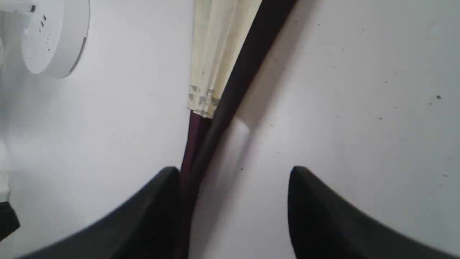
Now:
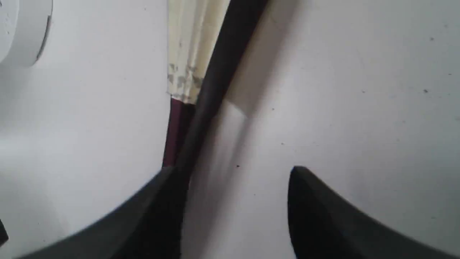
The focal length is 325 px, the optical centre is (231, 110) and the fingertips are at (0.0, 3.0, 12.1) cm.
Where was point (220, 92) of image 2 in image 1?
[232, 111]
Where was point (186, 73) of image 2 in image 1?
[206, 94]
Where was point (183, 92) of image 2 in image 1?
[202, 109]
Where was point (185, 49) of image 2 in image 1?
[206, 76]
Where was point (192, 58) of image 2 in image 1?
[211, 83]
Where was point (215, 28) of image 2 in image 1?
[230, 62]
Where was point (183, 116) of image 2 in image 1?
[201, 127]
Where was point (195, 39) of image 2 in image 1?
[215, 69]
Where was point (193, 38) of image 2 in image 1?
[213, 68]
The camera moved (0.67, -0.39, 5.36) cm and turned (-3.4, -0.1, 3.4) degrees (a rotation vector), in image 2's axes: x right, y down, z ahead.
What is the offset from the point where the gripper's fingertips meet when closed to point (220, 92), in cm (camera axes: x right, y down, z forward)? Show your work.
In image 1: (232, 111)
Lens distortion: small, but the point shifts too little to triangulate reliably
Depth ≈ 18.3 cm
Right of the camera = (x - centre x) × depth / focal length = (220 - 231) × 18.3 / 325 = -0.6 cm
Down from the camera = (y - centre y) × depth / focal length = (92 - 110) × 18.3 / 325 = -1.0 cm
Offset = (right, down, depth) - fingertips = (-0.6, -1.0, 18.3) - (0.0, 3.0, 12.1) = (-0.6, -4.0, 6.2) cm
Would closing now pinch that exact spot? no
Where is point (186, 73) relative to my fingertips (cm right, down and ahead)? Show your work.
In image 1: (206, 94)
Lens distortion: small
Without the rotation = (206, 94) rotated by (3.4, 0.1, -3.4) degrees = (205, 76)
Parallax in x = 205 - 186 = 19 px
Pixels from centre = 205 - 231 = -26 px
Depth = (focal length × move right - pixels from centre × move ahead) / parallax = (325 × 0.67 - (-26) × 5.36) / 19 = (217.75 - (-139.36)) / 19 = 357.11 / 19 = 18.8 cm
Right of the camera = (x - centre x) × depth / focal length = (186 - 231) × 18.8 / 325 = -2.6 cm
Down from the camera = (y - centre y) × depth / focal length = (73 - 110) × 18.8 / 325 = -2.1 cm
Offset = (right, down, depth) - fingertips = (-2.6, -2.1, 18.8) - (0.0, 3.0, 12.1) = (-2.6, -5.1, 6.7) cm
Would closing now pinch that exact spot? no
